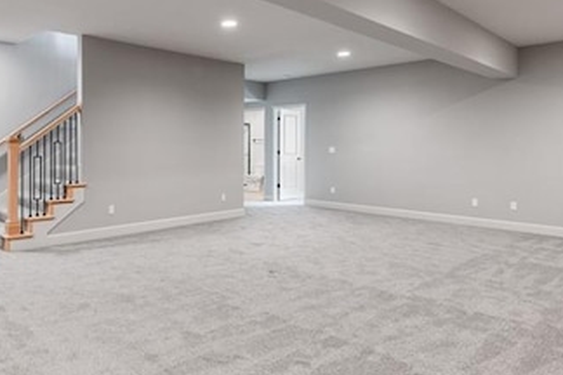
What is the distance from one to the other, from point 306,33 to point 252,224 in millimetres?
3057

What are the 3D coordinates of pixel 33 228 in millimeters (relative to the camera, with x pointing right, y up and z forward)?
(-2952, -492, 5207)

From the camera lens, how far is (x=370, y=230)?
7.24 metres

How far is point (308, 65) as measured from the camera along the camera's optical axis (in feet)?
27.4

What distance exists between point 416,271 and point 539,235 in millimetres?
3194

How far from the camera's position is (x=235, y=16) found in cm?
499

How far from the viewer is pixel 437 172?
8.31m

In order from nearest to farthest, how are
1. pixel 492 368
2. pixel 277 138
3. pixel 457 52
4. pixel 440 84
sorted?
pixel 492 368 → pixel 457 52 → pixel 440 84 → pixel 277 138

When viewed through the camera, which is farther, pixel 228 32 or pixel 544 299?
pixel 228 32

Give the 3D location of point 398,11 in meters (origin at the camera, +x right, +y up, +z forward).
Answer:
(0.97, 1.53, 4.13)

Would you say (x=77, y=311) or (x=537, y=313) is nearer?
(x=77, y=311)

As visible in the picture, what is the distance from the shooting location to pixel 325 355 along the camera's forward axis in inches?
115

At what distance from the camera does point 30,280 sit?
3.99 m

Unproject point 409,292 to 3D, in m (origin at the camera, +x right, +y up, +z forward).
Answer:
(1.00, -0.85, 4.24)

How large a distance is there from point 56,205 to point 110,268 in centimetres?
153

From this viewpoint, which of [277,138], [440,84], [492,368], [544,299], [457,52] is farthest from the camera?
[277,138]

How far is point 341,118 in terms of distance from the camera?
9.33m

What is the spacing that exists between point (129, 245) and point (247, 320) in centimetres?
272

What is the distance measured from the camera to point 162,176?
683 cm

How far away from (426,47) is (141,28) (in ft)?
10.5

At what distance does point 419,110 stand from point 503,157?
1483mm

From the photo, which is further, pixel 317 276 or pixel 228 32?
pixel 228 32

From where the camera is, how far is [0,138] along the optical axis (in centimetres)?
598
